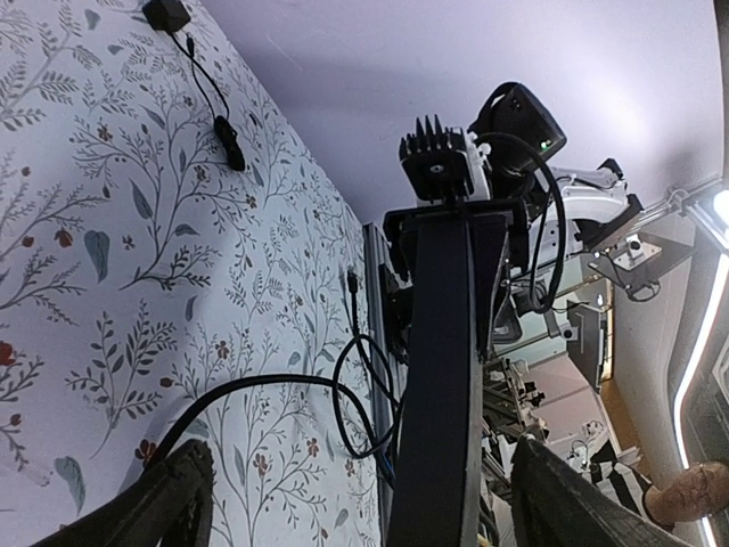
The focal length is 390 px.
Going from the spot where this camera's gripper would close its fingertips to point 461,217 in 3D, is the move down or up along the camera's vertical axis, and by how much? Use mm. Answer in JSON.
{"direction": "up", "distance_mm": 81}

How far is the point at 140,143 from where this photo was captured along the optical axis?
0.263 meters

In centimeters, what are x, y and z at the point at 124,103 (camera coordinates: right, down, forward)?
(-19.1, -13.3, 25.5)

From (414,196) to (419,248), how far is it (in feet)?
1.950

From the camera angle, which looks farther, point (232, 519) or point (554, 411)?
point (554, 411)

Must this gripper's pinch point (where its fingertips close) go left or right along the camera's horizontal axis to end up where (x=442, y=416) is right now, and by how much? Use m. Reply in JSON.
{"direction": "right", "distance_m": 0.030}

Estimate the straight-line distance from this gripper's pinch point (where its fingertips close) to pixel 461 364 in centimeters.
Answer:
6.8

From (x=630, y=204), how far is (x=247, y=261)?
471 mm

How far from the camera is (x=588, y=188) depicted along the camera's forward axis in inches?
15.60

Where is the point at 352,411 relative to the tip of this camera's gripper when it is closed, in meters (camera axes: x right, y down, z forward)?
(-0.010, 0.107, 0.316)

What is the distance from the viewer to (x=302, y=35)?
55.9cm

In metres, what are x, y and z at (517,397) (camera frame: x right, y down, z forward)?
(1.479, 1.221, 3.333)

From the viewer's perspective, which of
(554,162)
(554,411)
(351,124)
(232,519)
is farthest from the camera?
(554,411)

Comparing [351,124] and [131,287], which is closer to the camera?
[131,287]

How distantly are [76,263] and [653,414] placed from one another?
543.6cm

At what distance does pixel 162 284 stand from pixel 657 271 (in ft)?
3.137

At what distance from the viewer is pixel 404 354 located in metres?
0.615

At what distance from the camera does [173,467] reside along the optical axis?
7.5cm

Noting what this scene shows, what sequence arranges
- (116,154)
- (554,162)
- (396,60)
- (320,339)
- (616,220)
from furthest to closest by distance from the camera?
1. (554,162)
2. (396,60)
3. (616,220)
4. (320,339)
5. (116,154)

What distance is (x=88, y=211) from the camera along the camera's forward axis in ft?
0.649

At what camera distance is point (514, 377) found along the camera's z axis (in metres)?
3.396

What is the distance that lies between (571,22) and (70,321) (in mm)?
810

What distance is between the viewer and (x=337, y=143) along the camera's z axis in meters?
0.694

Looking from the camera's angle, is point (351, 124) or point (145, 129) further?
point (351, 124)

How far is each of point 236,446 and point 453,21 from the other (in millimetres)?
666

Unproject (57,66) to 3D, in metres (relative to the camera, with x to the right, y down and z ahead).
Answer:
(-0.219, -0.145, 0.194)

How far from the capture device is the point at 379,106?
651 mm
